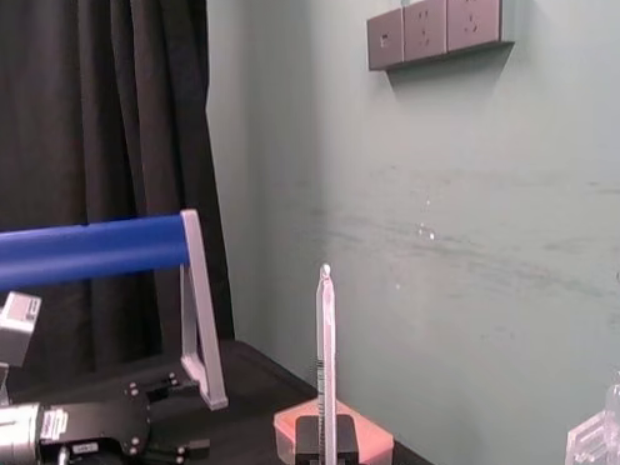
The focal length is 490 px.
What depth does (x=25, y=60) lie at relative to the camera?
1.15m

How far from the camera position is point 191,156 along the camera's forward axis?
100.7cm

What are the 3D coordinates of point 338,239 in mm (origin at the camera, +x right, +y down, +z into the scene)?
(62, 16, 1097)

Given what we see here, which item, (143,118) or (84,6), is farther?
(84,6)

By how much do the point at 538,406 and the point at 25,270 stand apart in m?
0.74

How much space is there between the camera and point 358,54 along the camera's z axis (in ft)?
3.16

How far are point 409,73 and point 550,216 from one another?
1.139 ft

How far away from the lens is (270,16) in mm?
1192

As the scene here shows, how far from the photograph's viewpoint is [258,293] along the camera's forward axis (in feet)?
4.80

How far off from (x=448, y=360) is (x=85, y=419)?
63.0 cm

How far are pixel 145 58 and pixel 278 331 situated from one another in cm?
79.4

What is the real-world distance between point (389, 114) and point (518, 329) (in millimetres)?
435

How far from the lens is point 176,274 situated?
1053 mm

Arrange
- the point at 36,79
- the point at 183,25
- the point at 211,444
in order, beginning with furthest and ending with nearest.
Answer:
the point at 36,79, the point at 183,25, the point at 211,444

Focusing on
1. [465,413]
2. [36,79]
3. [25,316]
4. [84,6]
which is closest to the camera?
[25,316]

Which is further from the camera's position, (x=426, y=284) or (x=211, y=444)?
(x=426, y=284)

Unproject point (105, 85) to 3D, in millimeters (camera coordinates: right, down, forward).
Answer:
(-455, -327, 1092)

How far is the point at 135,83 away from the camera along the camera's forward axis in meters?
1.02

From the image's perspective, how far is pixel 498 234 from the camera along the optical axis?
761 mm

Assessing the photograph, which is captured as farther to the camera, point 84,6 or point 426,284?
point 84,6

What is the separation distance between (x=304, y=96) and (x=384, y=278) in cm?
45.1

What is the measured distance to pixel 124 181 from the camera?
113.6 cm

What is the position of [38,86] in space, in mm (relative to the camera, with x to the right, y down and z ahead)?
(-646, -346, 1158)
